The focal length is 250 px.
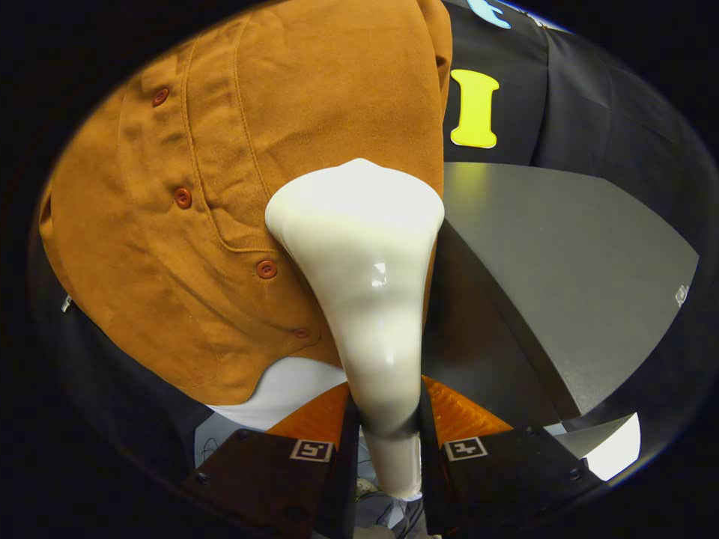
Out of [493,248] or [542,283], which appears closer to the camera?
[542,283]

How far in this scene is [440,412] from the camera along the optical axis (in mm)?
88

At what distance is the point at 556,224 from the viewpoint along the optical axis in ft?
0.519

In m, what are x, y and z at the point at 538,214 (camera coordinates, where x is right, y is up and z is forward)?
(0.157, 0.059, 0.170)

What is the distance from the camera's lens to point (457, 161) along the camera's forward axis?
2.016 feet

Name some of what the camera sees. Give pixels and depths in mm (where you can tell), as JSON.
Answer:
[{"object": "booth wall", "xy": [579, 97]}, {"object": "white garment steamer", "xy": [362, 269]}, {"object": "brown shirt", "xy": [265, 150], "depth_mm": 117}, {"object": "stitched chest pocket", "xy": [245, 187], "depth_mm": 124}, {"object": "grey tabletop", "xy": [579, 263], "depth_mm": 122}]

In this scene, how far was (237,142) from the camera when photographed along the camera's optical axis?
0.110m

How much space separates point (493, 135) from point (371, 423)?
828 mm

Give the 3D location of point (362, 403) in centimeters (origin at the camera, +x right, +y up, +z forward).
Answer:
(0.0, -7.5, 10.3)

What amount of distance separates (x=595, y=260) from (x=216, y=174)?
270mm

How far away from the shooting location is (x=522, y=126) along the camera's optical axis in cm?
53.2

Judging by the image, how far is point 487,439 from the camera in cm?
5.5

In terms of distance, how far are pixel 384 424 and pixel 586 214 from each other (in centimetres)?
29.0

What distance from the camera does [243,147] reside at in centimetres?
11.2

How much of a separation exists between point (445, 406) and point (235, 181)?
0.175 meters

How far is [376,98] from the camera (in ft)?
0.352

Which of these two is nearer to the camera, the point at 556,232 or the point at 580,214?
the point at 556,232

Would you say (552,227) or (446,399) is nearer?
(446,399)
